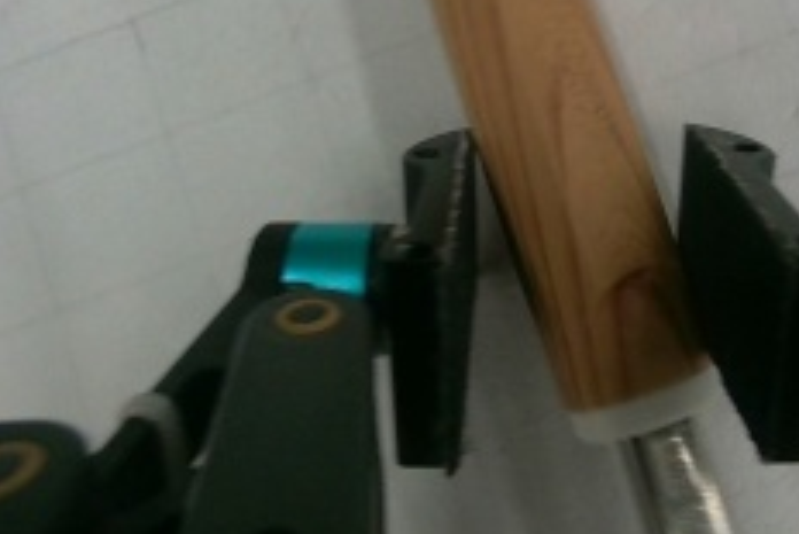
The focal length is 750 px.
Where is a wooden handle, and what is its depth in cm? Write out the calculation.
Pixel: (556, 132)
Edge pixels: (465, 104), (609, 56)
Span in pixels = √((609 − 465)² + (104 − 56)²) = 152 px
Real span ≈ 1.9 cm
Distance from the camera = focal length × real span / span in pixels = 750 × 1.9 / 152 = 9.4 cm
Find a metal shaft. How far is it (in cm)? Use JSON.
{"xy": [683, 504], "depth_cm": 9.4}
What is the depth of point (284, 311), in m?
0.067
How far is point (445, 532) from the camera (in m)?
0.104
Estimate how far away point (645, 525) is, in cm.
10.0
